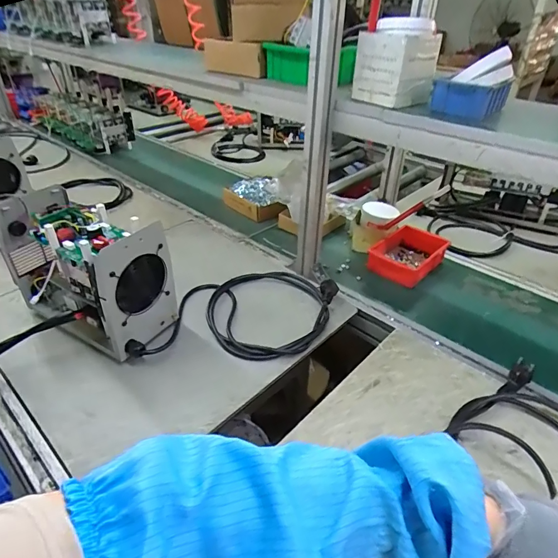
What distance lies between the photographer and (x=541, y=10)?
205.8cm

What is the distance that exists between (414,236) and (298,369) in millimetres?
470

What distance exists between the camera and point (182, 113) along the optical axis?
78.74 inches

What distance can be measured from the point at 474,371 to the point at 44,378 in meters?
0.774

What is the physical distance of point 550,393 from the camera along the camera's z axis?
694 millimetres

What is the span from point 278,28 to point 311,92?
39.3cm

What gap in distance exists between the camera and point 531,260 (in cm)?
105.6

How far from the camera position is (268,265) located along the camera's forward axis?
1.044 m

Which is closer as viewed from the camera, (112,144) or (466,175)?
(466,175)

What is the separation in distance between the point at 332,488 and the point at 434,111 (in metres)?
0.653

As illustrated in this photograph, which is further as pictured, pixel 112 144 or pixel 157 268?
pixel 112 144

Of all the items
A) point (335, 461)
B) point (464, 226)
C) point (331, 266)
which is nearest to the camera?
point (335, 461)

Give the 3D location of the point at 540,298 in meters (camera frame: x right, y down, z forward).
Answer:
(0.602, 0.044, 0.937)

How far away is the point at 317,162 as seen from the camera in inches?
31.13

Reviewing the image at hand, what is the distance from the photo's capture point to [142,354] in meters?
0.721

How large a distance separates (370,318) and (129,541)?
29.03 inches

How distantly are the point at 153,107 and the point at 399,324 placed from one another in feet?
6.298

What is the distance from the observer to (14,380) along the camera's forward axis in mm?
716

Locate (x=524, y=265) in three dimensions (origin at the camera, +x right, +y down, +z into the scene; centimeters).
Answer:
(62.9, -3.5, 104.4)

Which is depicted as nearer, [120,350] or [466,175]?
[120,350]

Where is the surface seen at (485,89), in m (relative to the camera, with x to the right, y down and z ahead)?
(0.315, -0.289, 0.622)

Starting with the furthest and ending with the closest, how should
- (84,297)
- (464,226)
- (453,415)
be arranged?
(464,226)
(84,297)
(453,415)

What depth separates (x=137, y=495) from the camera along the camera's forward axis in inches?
8.03
